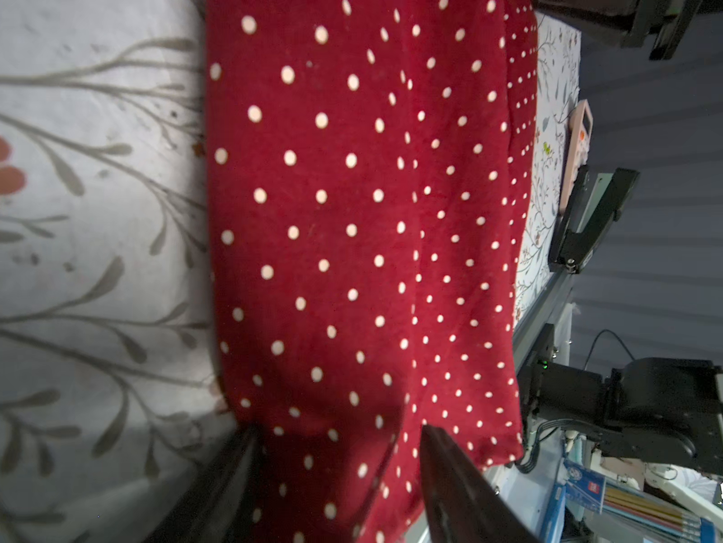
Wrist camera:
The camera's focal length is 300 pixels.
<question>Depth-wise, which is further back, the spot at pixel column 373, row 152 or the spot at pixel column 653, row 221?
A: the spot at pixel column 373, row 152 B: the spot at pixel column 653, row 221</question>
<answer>B</answer>
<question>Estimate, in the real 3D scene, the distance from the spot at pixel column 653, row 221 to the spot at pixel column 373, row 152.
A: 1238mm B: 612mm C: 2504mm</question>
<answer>B</answer>
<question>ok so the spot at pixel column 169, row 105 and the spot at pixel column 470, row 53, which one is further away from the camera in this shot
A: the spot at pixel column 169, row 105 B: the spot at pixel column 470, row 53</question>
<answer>B</answer>
